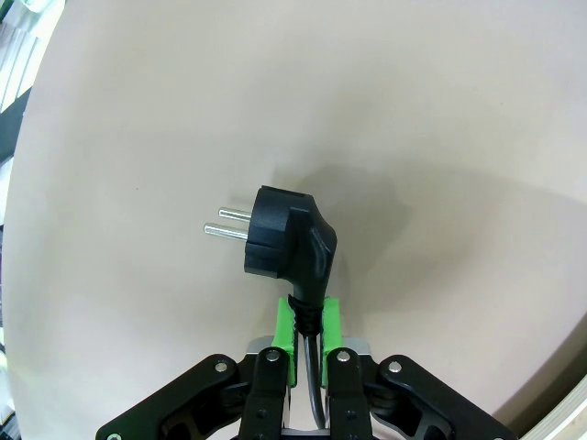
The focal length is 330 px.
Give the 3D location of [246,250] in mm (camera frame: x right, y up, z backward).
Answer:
(-17, -8, -116)

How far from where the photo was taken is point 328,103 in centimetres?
14.4

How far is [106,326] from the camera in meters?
0.197

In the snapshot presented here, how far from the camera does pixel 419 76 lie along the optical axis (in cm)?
13.6

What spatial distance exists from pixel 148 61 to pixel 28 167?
11.1 centimetres

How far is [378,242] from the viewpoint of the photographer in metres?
0.163

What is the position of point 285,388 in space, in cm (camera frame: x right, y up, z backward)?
(-0.2, -4.6, -8.8)

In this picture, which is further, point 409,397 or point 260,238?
point 260,238

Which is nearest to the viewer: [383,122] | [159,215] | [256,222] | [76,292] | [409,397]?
[409,397]

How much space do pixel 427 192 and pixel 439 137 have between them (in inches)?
1.10

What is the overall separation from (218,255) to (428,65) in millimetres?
142

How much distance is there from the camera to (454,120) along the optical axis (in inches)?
5.54

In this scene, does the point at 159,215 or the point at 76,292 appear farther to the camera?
the point at 76,292

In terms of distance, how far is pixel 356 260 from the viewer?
167mm

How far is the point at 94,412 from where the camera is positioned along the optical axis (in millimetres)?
235

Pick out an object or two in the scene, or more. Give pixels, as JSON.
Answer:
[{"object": "cable", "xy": [309, 291]}]

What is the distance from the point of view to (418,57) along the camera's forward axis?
0.133m

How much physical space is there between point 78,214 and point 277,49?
148 mm
